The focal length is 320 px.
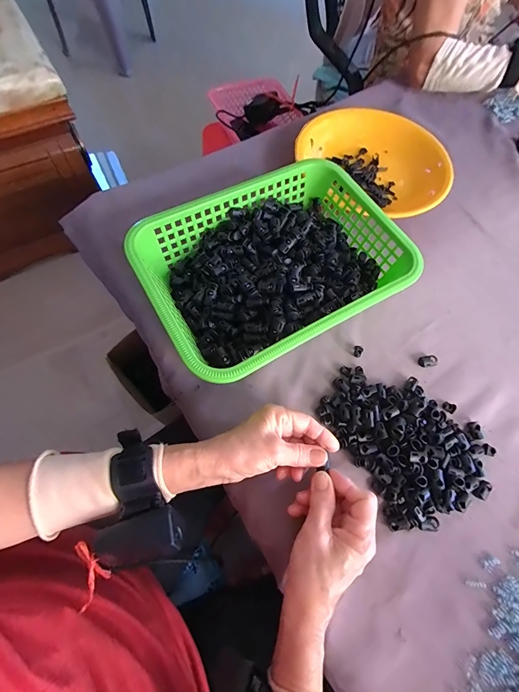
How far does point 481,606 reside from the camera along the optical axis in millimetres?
308

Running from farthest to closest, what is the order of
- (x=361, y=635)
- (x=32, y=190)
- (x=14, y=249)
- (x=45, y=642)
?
1. (x=14, y=249)
2. (x=32, y=190)
3. (x=361, y=635)
4. (x=45, y=642)

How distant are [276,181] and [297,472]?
13.97 inches

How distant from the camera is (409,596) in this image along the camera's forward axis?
0.31m

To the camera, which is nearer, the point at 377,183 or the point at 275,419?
the point at 275,419

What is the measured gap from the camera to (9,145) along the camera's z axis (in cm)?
69.1

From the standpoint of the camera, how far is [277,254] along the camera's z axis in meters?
0.39

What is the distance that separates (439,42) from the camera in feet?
1.78

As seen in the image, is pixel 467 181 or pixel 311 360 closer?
pixel 311 360

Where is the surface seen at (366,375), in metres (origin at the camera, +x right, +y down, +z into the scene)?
(0.130, 0.036, 0.389)

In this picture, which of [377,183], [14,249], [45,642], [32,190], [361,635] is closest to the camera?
[45,642]

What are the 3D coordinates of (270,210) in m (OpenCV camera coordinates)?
(0.015, -0.175, 0.412)

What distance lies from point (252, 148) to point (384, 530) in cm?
59.6

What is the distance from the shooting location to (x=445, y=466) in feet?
1.14

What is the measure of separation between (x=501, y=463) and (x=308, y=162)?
43.5 centimetres

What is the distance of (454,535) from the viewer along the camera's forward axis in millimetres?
330

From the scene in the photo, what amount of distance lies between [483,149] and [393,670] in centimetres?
76.5

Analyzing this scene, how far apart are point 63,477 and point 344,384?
0.964 feet

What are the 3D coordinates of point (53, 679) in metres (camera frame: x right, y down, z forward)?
(-0.143, 0.232, 0.222)

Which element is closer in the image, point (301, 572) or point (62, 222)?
point (301, 572)

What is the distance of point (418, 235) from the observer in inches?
18.44

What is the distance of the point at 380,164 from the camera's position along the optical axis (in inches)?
21.40

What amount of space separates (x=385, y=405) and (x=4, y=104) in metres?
0.88
